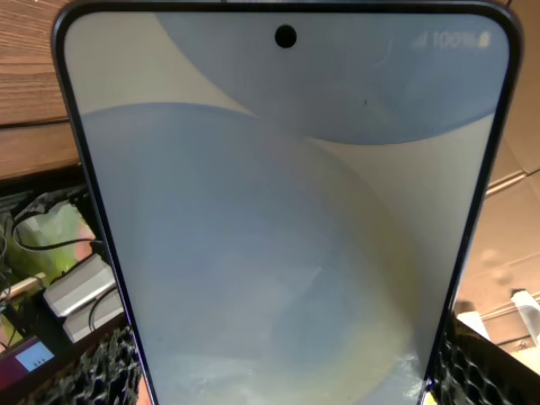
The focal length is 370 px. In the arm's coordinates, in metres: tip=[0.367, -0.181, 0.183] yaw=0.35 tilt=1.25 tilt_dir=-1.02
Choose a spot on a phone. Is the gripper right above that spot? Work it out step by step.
Phone: at (289, 124)
Going straight down, the gripper lands at: (290, 332)
Error right in the image ≈ 0.025 m
Error up in the image ≈ 0.029 m
Image right, in the arm's axes = (cos(yaw), sin(yaw)) = (cos(0.35), sin(0.35)) = (0.939, 0.343)
Image up, in the arm's axes = (-sin(yaw), cos(yaw)) = (-0.343, 0.939)
Move = error right · image right + error up · image up = 0.025 · (0.939, 0.343) + 0.029 · (-0.343, 0.939) = (0.014, 0.036) m
Goal = tip + move = (0.367, -0.181) + (0.014, 0.036) = (0.381, -0.145) m
Length of the move = √(0.014² + 0.036²) = 0.039 m
Lined up (within 0.02 m)? 0.039 ≥ 0.02, so no
